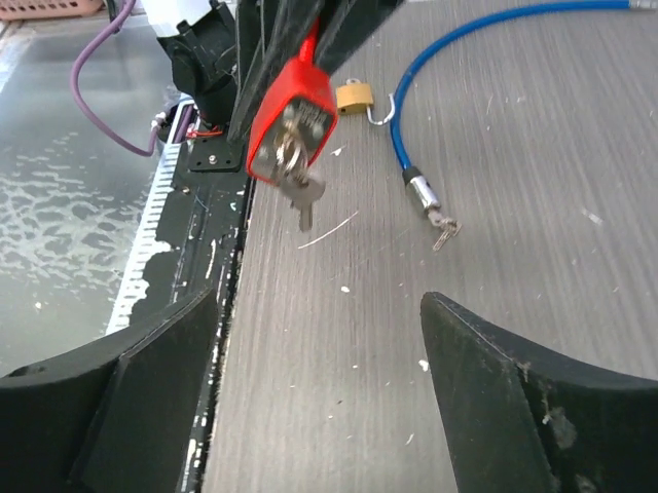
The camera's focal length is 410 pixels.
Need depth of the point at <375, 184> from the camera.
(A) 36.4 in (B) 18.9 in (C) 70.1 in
B

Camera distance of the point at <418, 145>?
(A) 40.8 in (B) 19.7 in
B

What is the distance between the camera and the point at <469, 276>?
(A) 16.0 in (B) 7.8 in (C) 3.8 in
A

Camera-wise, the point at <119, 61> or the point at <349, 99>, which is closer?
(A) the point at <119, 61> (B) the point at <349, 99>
B

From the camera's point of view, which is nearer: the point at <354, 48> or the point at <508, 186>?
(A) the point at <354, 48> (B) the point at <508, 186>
A

